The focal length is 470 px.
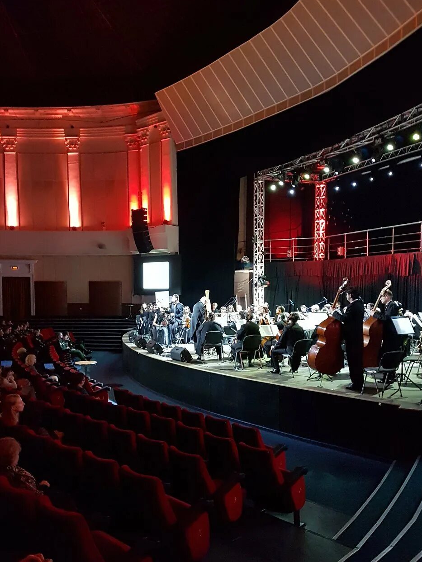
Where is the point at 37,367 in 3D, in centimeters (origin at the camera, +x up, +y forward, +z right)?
(-179, 946, -357)

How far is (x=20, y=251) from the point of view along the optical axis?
19757 mm

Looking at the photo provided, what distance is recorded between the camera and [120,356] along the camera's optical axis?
15953mm

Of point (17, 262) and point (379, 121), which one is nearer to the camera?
point (379, 121)

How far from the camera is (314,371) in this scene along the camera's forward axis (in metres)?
8.77

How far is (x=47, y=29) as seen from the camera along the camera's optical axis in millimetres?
15449

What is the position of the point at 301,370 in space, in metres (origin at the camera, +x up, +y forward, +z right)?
(-1.76, 9.16, 1.78)

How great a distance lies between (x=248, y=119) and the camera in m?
14.9

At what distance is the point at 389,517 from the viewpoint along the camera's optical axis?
4186mm

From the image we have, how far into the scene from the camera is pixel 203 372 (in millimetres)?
8460

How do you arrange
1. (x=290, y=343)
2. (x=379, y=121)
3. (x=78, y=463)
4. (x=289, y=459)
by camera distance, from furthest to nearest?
(x=379, y=121) > (x=290, y=343) > (x=289, y=459) > (x=78, y=463)

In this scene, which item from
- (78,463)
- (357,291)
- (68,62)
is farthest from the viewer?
(68,62)

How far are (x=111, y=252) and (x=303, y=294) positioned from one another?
8491 mm

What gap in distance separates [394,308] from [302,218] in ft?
46.9

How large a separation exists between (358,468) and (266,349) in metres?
4.84

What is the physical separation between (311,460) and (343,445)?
650mm

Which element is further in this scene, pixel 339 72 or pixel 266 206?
pixel 266 206

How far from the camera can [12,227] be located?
20.2 m

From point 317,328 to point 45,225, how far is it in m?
16.0

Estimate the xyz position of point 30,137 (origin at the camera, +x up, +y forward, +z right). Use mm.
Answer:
(6207, 20337, -7835)

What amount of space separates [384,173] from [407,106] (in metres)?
7.26

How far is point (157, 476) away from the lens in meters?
3.83

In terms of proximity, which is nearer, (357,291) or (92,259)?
(357,291)
